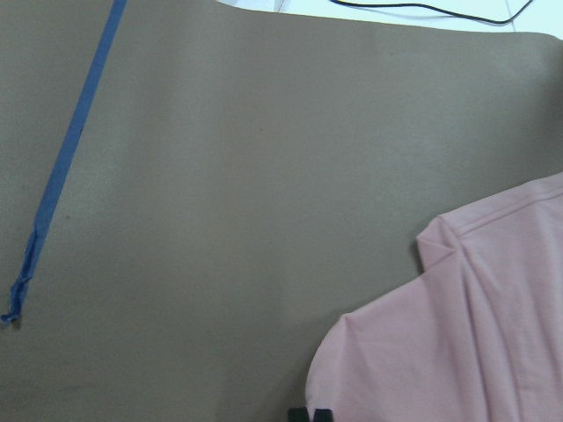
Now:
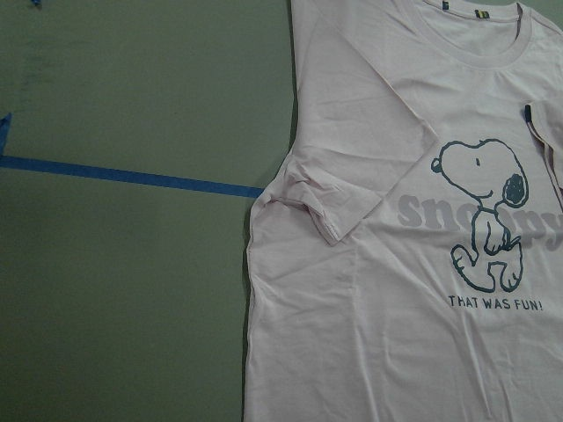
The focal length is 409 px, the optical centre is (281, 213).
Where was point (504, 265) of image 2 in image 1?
out of view
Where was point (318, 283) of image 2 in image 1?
out of view
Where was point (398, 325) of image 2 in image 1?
out of view
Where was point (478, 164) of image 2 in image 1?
out of view
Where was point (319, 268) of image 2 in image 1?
out of view
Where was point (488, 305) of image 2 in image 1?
out of view
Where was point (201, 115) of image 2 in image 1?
out of view
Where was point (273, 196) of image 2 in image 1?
out of view
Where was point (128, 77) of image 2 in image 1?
out of view
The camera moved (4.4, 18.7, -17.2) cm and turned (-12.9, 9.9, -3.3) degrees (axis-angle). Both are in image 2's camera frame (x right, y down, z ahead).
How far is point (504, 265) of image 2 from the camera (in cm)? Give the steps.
In image 1: out of view, so can't triangulate
Depth by eye ≈ 42.5 cm
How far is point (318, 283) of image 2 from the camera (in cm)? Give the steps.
In image 1: out of view, so can't triangulate
Depth by eye ≈ 36.9 cm
